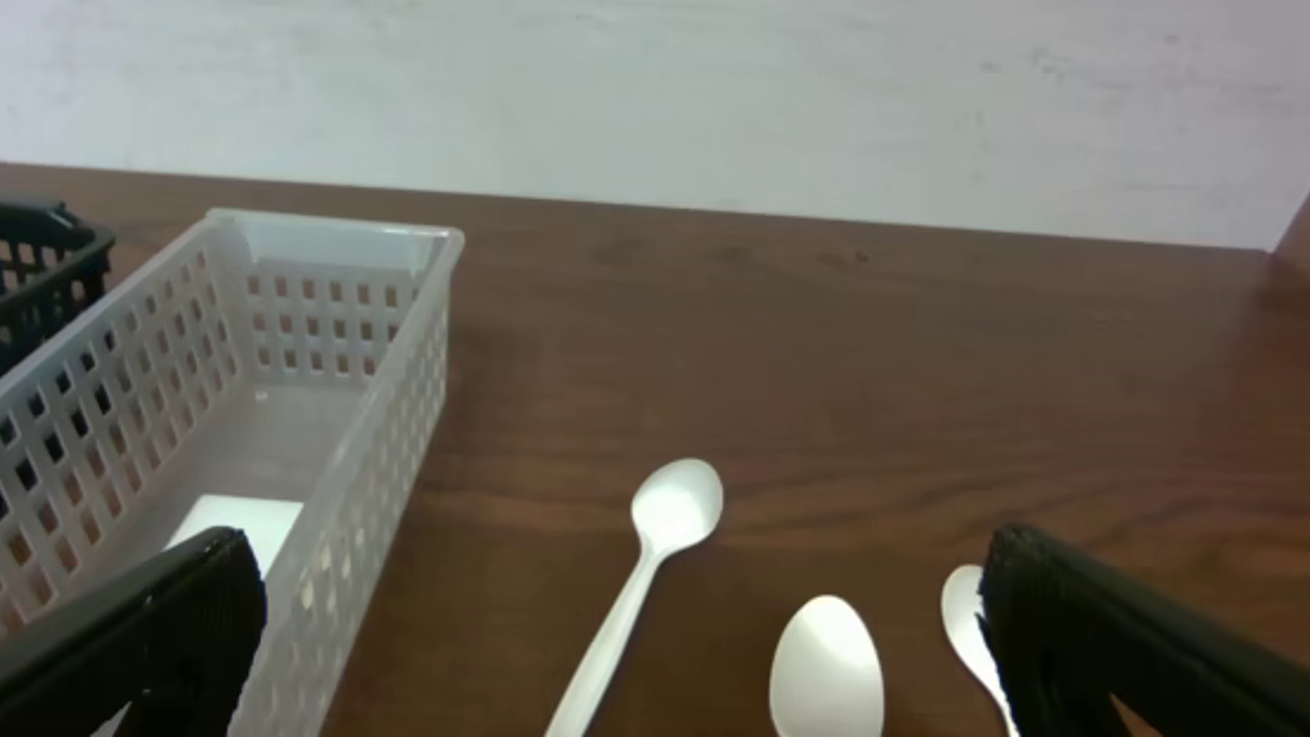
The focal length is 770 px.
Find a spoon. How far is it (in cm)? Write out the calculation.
Pixel: (827, 669)
Edge pixels: (773, 665), (880, 665)
Size in pixels = 880 − 773 = 107 px
Actual size ≈ 3.7 cm
Depth = focal length × actual size / size in pixels = 770 × 3.7 / 107 = 26.6 cm
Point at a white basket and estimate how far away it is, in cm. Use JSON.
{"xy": [242, 382], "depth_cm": 38.5}
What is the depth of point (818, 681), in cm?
26.5
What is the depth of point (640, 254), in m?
0.549
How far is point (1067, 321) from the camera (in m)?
0.509
